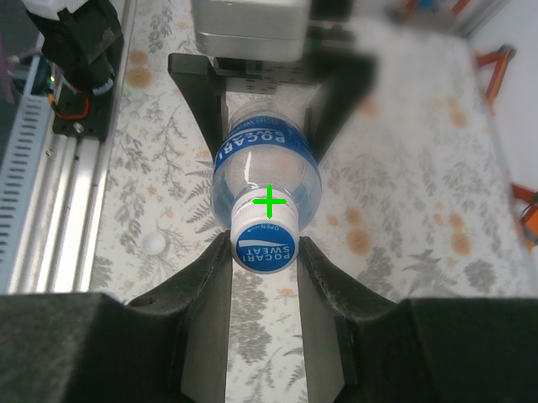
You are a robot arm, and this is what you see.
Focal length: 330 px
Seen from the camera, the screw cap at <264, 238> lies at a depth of 5 inches.
